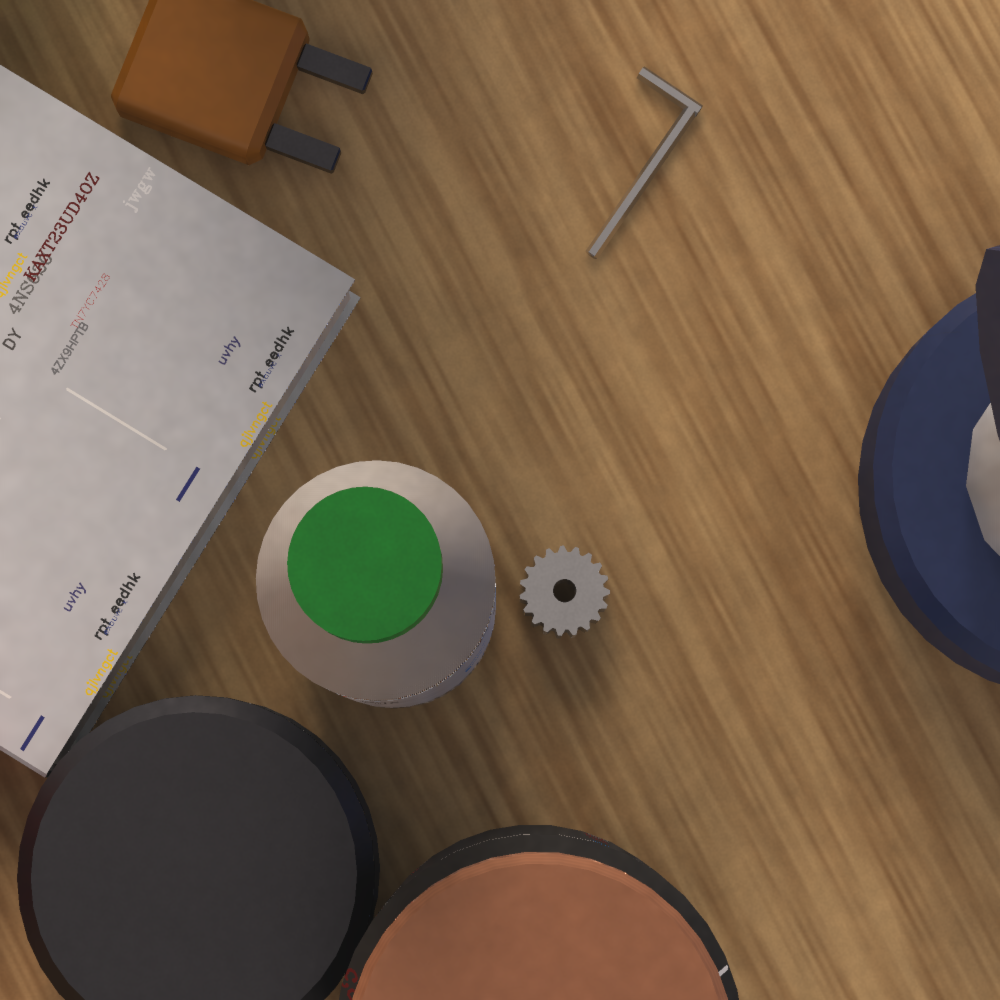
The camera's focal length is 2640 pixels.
How far is it from the spot at pixel column 407, row 967 over to the hex key located at column 653, row 161?
Answer:
9.0 in
Length of the straight line joining the gear located at column 571, row 575 and the can located at column 198, row 858?
Answer:
4.5 in
What's the length of the vector from the charger located at column 227, row 78 to the spot at pixel column 167, row 571?
Answer:
5.0 in
I'd like the distance from the camera to the spot at pixel column 290, row 480.
Answer:
26.2 in
Say the depth of the charger located at column 227, row 78.
Answer:
26.1 in
depth of the hex key located at column 653, row 161
Answer:
26.4 in
Need depth of the spot at pixel column 247, row 131 from the camera.
Answer:
26.0 in
